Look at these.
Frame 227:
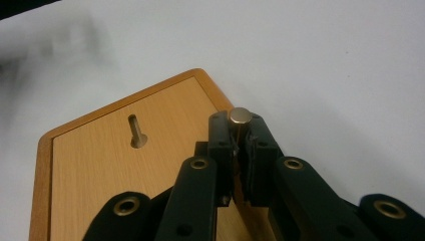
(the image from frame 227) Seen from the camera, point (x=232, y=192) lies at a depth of 8 centimeters.
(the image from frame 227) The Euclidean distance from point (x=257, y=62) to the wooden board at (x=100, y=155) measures 14 centimeters.
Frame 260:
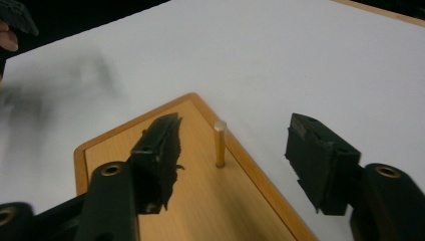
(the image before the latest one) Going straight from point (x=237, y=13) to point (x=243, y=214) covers 22 centimeters.
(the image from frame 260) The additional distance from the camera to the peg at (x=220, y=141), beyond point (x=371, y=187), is 7 centimeters.
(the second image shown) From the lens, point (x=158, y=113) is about 20 centimeters away.
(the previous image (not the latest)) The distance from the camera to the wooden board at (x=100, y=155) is 12 centimeters.
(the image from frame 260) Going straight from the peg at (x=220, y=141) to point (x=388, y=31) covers 27 centimeters.
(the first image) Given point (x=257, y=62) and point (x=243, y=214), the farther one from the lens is point (x=257, y=62).
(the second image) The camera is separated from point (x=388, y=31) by 26 centimeters.
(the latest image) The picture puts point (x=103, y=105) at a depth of 25 centimeters.
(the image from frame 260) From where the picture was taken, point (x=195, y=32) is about 33 centimeters away.
